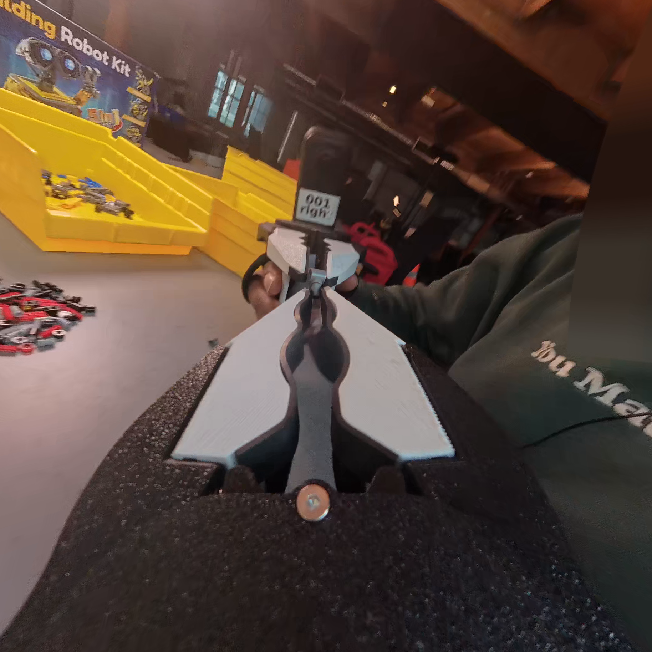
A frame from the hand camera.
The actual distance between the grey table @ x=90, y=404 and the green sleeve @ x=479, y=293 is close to 41.0 cm.
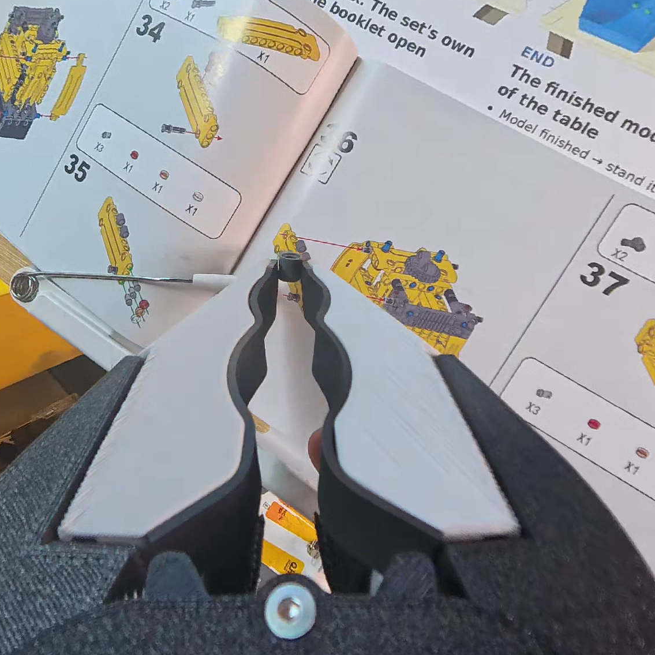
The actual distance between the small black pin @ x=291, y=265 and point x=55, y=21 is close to 14.5 cm.
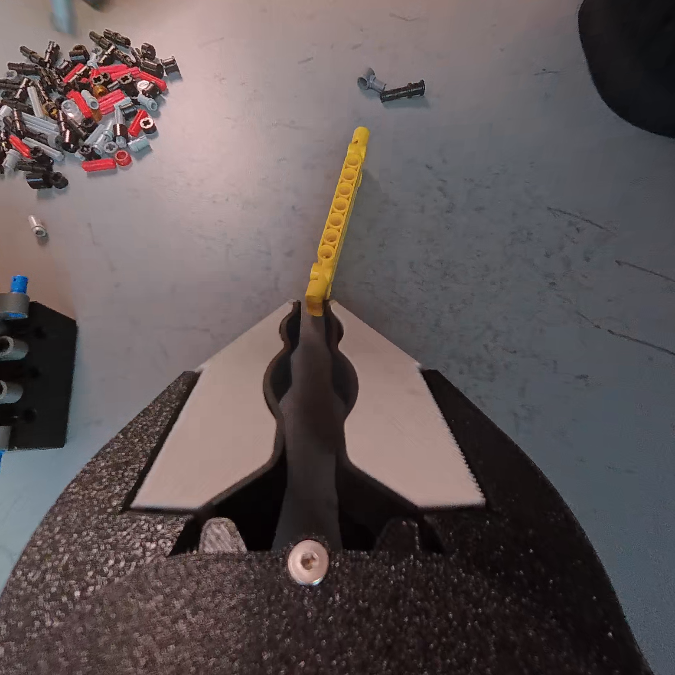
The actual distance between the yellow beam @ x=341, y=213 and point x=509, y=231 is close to 8.7 cm.
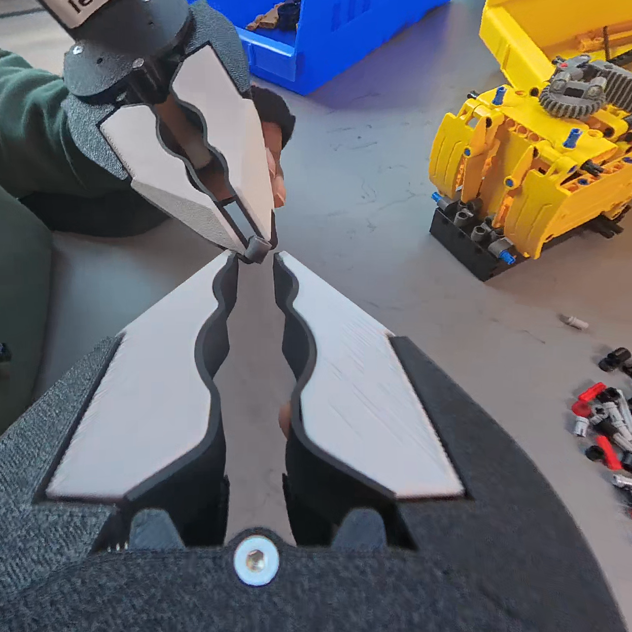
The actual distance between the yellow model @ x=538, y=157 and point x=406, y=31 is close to 37.1 cm.
